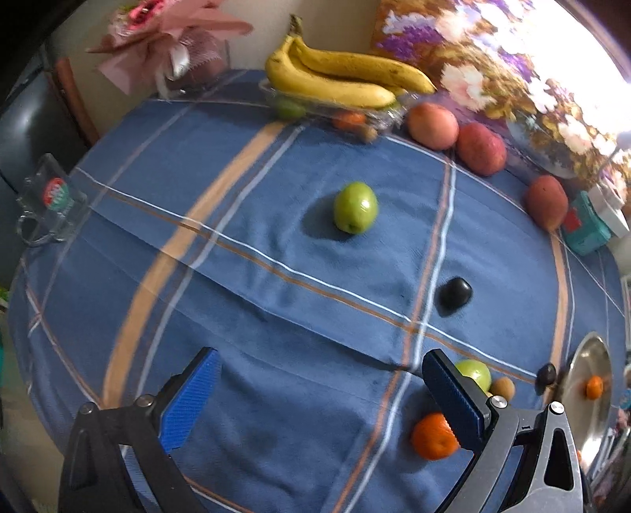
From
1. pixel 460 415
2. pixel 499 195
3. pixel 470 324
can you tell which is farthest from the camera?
pixel 499 195

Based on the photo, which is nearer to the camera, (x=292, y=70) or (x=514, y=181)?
(x=292, y=70)

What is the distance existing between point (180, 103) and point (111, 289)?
364 millimetres

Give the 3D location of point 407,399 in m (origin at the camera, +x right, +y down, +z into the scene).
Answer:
(0.068, 0.095, 0.162)

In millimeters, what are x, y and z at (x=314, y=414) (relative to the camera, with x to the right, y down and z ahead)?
(-4, 99, 156)

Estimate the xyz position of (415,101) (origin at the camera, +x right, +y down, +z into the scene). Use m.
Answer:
(0.127, -0.234, 0.241)

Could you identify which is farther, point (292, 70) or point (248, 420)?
point (292, 70)

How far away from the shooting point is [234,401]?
0.16 m

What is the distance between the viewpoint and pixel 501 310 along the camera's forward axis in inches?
7.55

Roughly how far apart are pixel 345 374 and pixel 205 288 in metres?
0.13

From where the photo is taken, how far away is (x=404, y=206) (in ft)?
0.74

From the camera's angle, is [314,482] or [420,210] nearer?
[314,482]

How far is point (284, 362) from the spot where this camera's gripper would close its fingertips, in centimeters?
5.4

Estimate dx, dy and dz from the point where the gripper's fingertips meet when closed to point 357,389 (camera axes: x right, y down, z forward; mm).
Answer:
(28, 48, 34)

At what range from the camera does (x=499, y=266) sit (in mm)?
208

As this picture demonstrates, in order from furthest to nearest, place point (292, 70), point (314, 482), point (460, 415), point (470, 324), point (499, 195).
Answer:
point (499, 195) > point (292, 70) > point (470, 324) > point (314, 482) > point (460, 415)

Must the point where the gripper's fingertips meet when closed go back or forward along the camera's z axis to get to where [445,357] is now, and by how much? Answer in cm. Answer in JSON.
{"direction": "back", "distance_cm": 3.8}

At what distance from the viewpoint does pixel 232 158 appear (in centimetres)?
24.5

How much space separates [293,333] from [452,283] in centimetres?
13.8

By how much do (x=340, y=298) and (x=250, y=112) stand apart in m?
0.30

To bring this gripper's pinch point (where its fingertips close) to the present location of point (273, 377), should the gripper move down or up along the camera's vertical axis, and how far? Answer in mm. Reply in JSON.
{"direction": "down", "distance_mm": 39}

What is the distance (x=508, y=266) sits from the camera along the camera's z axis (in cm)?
20.9

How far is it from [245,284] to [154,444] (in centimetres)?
15.2

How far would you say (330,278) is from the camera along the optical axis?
0.20m

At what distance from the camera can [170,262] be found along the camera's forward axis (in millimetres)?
193

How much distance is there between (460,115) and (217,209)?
36.1cm

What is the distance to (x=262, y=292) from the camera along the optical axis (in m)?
0.19
